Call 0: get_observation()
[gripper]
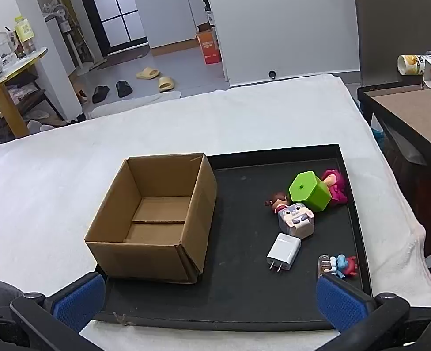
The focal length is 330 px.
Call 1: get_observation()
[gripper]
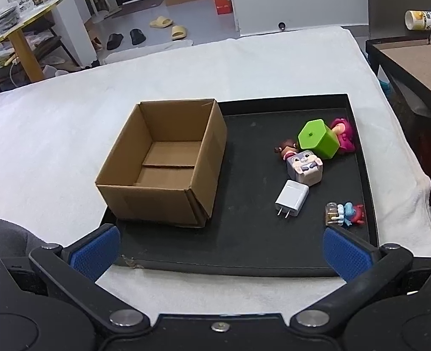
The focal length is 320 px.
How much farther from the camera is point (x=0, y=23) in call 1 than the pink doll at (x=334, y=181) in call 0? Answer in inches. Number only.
15.3
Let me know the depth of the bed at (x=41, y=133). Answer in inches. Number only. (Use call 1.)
31.3
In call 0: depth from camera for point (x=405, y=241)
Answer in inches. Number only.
16.9
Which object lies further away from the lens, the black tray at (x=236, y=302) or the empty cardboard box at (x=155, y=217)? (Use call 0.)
empty cardboard box
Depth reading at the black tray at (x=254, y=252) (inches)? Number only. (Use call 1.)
17.2
